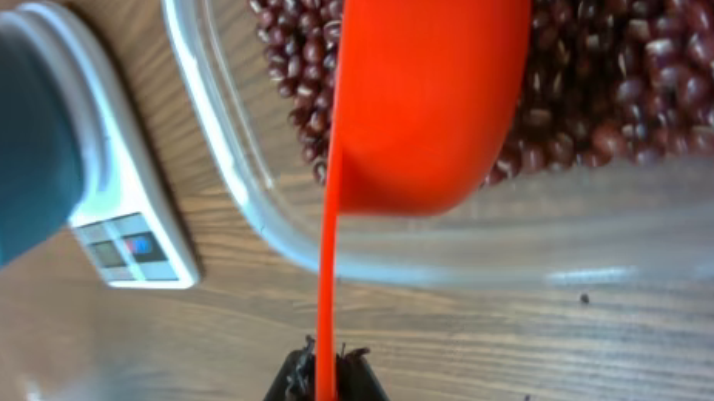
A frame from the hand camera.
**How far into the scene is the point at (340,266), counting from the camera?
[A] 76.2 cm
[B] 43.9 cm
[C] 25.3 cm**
[C]

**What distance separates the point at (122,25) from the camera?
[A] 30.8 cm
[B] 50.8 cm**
[A]

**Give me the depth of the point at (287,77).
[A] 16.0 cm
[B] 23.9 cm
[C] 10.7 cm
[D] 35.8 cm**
[A]

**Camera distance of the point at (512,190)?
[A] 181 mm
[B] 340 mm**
[A]

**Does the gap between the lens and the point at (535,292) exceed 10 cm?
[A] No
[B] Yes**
[B]

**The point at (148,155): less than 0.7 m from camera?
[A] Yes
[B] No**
[A]

